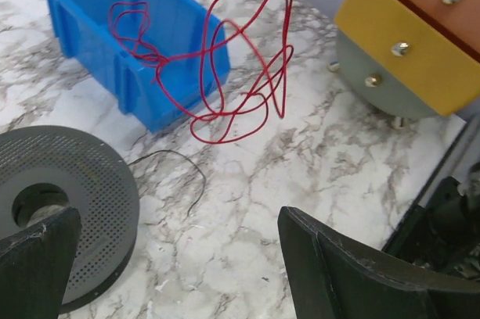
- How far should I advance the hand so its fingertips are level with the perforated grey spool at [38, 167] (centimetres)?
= 15.6
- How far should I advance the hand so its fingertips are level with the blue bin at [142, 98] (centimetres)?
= 26.7
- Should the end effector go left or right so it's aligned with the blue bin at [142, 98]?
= left
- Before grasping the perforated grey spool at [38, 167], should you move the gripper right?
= No
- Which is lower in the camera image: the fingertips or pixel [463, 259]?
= Pixel [463, 259]
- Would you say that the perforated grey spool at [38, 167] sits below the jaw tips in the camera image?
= No
